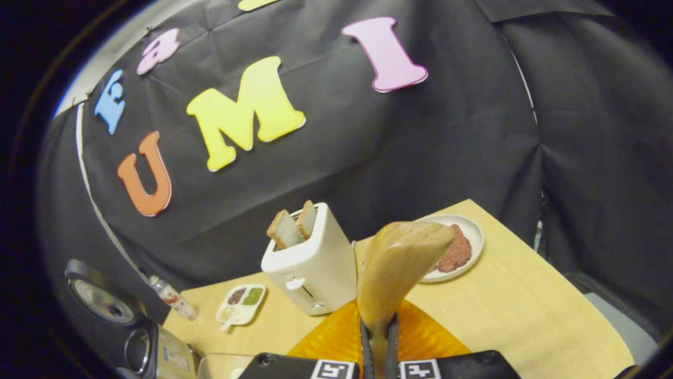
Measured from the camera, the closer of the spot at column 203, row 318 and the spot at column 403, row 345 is the spot at column 403, row 345.
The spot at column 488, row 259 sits 33.4 cm from the camera.
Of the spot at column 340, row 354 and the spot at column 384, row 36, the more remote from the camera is the spot at column 384, row 36.
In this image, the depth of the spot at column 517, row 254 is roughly 30.6 cm.
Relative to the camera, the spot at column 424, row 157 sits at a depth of 63.4 cm.
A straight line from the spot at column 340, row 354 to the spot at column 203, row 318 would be 71.5 cm long.
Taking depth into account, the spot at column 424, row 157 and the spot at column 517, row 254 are 41.4 cm apart.
